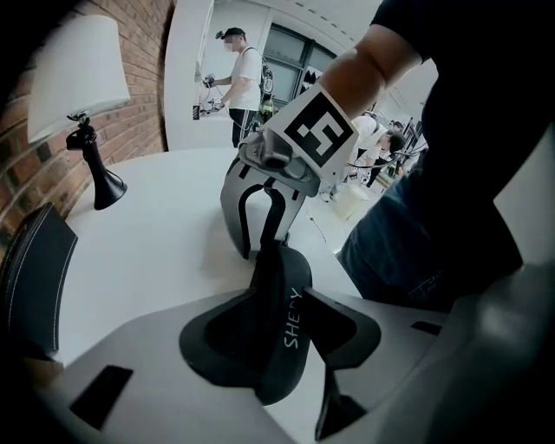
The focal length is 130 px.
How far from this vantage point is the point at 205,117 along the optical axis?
0.895m

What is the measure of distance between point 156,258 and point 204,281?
0.265 ft

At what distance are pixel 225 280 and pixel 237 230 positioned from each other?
0.068 m

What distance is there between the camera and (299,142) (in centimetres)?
10.1

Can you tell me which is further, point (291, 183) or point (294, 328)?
point (291, 183)

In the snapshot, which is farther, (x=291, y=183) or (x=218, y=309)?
(x=291, y=183)

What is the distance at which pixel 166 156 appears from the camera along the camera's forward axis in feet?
1.116

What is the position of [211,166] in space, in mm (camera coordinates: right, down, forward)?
(-189, -166, 335)

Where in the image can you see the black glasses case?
(273,265)

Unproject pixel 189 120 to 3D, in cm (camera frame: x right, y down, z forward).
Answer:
(-76.3, -91.2, 83.2)

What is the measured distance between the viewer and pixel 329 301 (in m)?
0.072

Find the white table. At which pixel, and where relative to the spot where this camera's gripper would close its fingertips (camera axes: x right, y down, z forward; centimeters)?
(165, 234), offset (-18.4, -3.8, 5.9)

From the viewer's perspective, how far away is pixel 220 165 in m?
0.351

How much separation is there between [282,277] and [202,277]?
108 millimetres

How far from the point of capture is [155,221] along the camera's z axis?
178 mm

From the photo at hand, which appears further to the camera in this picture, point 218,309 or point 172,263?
point 172,263

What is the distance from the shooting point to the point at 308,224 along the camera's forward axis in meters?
0.260

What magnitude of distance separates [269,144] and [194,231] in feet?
0.561

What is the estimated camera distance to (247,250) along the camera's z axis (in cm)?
15.5
